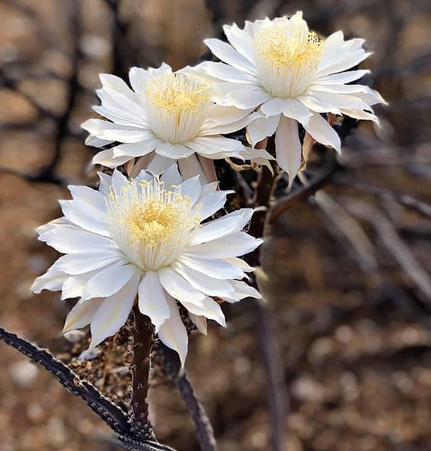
Looking at the white cactus flower near (147, 255), how wide is it?
3.2 in
Looking at the flower center near (151, 223), how wide is it?
1.2 in
Looking at the white petal near (75, 240), how wide is it?
0.4 in
Looking at the flower petal near (174, 331), how wide is it?
0.4 in
Compute the depth of the white petal near (75, 240) in camera coordinates.
15.1 in
